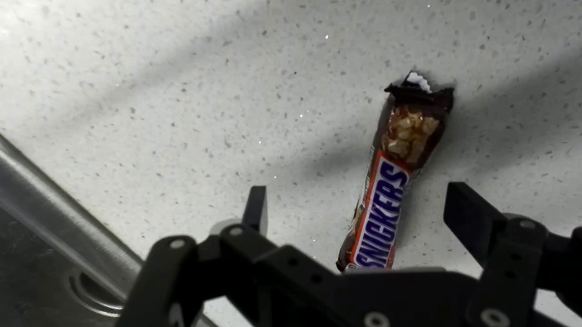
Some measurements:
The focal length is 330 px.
I want to know how far the packet seen at column 393, row 177 is from the camera.
About 17.0 cm
What's the distance to the spot at column 358, row 20 from the camera position?
About 15.3 cm
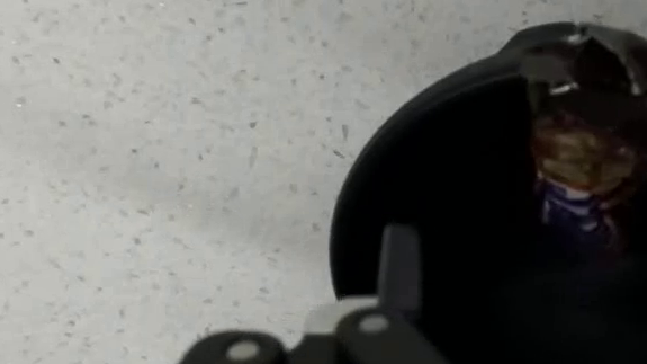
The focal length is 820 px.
I want to know how far the spot at column 179, row 15 is from the camera.
About 25.2 cm
What's the distance to the spot at column 222, row 250 from the camera position?
About 30.1 cm
